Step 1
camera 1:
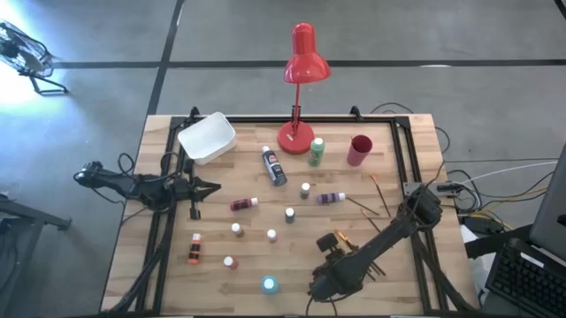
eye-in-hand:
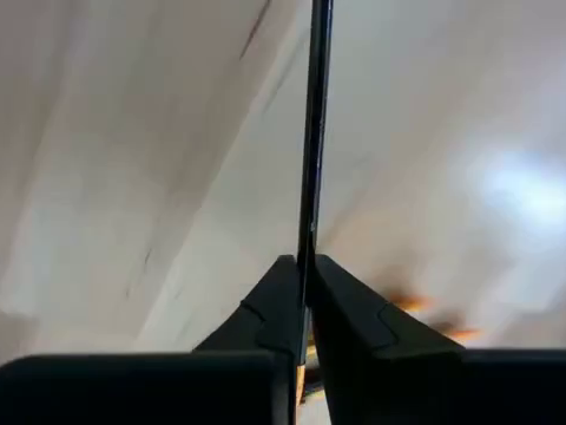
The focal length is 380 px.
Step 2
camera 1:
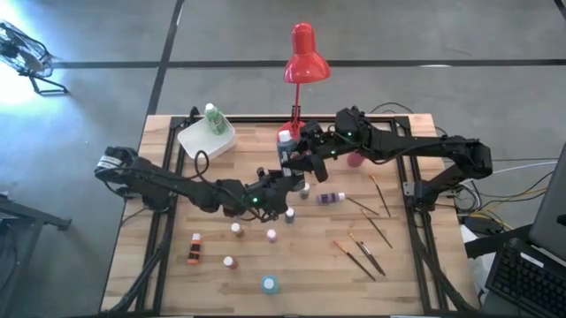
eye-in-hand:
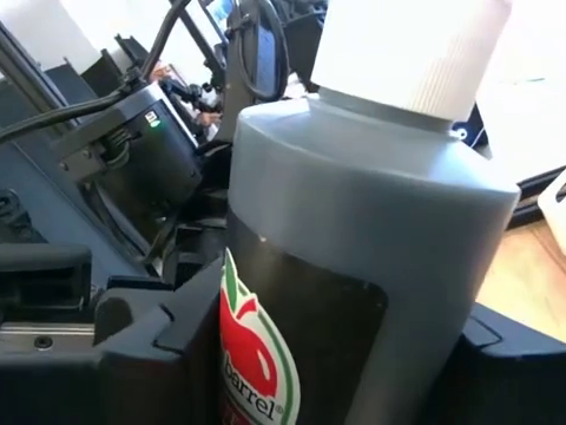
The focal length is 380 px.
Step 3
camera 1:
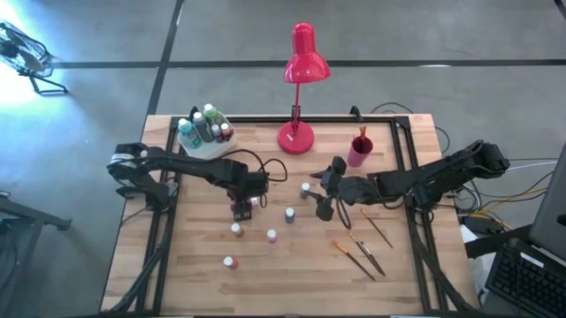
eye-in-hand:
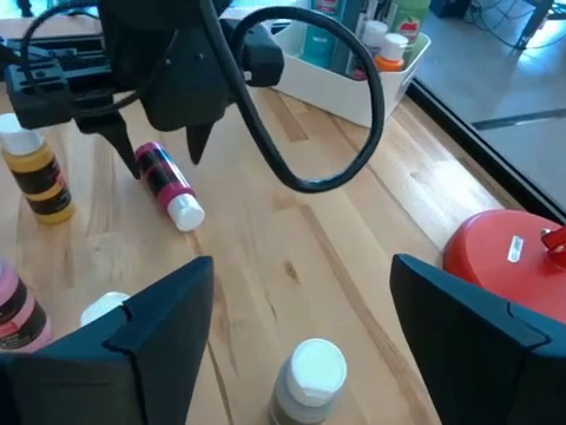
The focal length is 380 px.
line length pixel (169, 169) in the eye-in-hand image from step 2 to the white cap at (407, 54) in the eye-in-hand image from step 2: 18.6 cm.
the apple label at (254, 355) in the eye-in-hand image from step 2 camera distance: 6.7 cm.
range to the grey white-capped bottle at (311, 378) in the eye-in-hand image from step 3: 17.7 cm.
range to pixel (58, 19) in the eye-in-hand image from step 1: 8.6 cm.
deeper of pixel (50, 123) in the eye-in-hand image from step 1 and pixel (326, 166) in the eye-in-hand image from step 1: Pixel (326, 166) in the eye-in-hand image from step 1.
